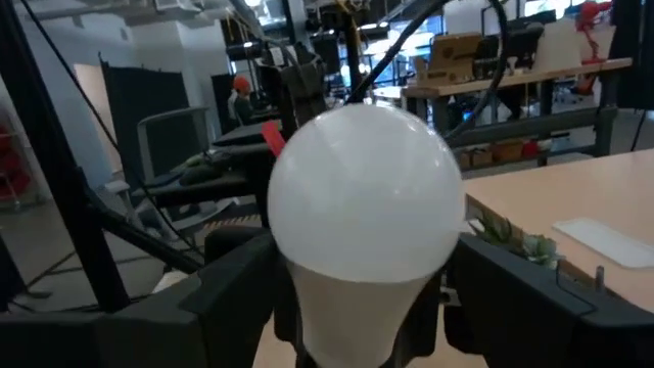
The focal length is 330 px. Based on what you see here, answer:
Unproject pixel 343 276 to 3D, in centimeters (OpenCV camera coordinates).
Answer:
(0.4, 2.4, 8.7)

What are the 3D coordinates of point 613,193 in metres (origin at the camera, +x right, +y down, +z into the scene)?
(0.673, 0.020, 0.779)

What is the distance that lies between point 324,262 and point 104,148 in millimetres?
5318

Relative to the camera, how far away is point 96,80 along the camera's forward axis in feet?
13.203

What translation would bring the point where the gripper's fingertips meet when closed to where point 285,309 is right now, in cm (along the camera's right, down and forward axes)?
(-3.7, 5.3, 8.3)

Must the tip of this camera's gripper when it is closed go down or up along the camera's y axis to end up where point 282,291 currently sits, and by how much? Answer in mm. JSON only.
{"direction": "down", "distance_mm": 43}

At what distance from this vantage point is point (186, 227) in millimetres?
1886

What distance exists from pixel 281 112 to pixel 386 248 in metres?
0.326

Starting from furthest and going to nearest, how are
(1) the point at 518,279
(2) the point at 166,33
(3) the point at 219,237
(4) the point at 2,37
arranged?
1. (2) the point at 166,33
2. (4) the point at 2,37
3. (3) the point at 219,237
4. (1) the point at 518,279

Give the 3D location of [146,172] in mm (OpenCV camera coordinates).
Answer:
(-948, -67, 1698)

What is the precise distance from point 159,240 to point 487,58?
211.8cm

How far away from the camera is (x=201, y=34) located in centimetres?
474.6

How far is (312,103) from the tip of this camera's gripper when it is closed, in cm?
30.2

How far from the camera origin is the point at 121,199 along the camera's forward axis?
1915 millimetres

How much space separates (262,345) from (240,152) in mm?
574

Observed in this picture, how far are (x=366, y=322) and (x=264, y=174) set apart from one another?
86.5 centimetres

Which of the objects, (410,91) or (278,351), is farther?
(410,91)

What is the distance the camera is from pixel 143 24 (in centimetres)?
457.7

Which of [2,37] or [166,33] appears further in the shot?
[166,33]

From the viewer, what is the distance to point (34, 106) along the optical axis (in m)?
0.474

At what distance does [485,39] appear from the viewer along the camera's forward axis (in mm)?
1973

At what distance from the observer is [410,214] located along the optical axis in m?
0.085

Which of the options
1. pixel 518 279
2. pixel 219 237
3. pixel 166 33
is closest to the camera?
pixel 518 279

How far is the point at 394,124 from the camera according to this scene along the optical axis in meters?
0.094

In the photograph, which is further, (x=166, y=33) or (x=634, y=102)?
(x=166, y=33)

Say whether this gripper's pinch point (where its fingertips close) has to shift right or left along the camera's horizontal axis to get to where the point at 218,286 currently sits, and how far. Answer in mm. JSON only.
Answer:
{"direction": "left", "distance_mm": 34}

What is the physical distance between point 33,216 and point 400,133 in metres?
5.832
